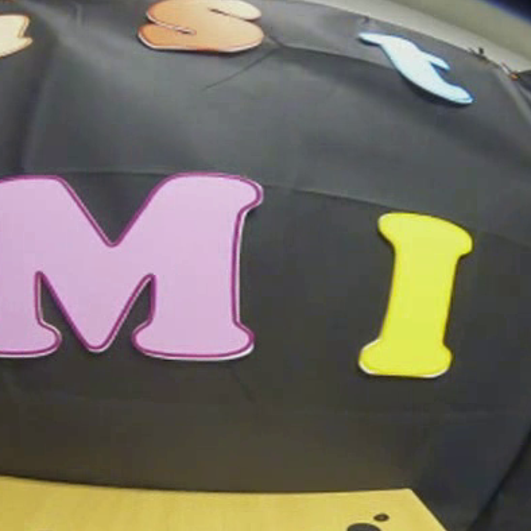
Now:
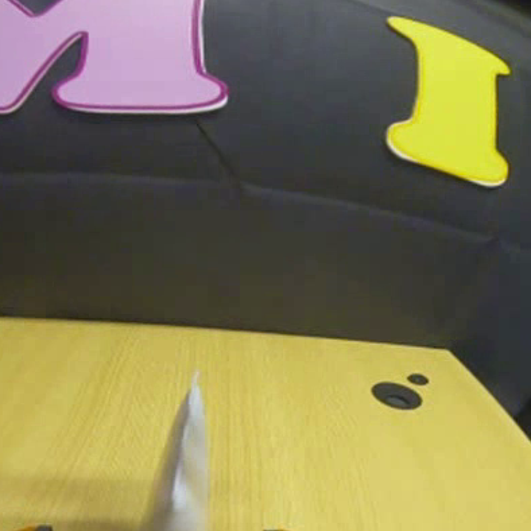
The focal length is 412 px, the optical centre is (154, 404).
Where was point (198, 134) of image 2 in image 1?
[230, 373]
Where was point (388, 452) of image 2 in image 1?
out of view
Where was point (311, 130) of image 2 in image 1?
[306, 359]
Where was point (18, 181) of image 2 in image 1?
[100, 400]
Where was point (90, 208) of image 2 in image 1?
[153, 423]
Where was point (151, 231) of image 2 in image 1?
[195, 439]
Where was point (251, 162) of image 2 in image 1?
[264, 389]
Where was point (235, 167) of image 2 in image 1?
[253, 394]
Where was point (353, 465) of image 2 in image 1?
out of view
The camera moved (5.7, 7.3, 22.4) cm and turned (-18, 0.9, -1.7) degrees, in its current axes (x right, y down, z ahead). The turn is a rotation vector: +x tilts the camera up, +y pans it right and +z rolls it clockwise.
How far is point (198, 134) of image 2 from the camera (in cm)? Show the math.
Same point in image 1: (230, 373)
Lens distortion: too large to triangulate
Depth ≈ 30.2 cm
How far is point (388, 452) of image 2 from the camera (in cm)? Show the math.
Same point in image 1: out of view, so can't triangulate
Depth ≈ 29.5 cm
